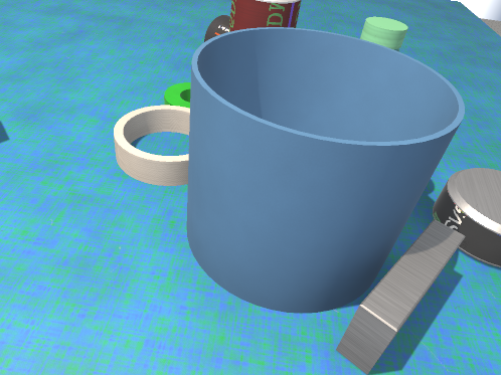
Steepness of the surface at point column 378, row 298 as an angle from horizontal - 0°
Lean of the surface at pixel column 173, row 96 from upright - 90°
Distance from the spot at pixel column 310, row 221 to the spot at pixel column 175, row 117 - 9 inches
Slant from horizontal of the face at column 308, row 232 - 90°
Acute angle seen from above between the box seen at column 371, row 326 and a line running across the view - 49°
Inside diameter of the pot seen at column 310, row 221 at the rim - 5 inches
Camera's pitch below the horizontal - 38°
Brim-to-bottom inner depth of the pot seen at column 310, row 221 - 5 inches
